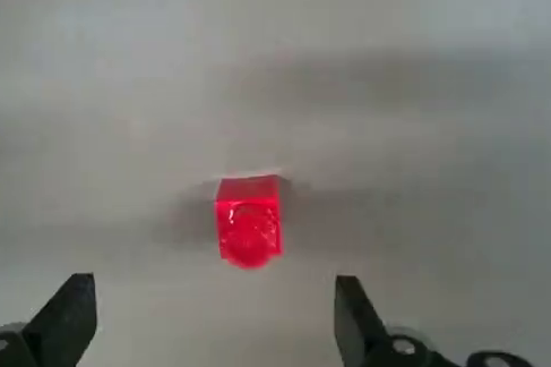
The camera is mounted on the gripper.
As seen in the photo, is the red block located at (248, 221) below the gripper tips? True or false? False.
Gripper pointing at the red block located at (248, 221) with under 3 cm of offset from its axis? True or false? true
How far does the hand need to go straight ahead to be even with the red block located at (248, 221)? Approximately 6 cm.
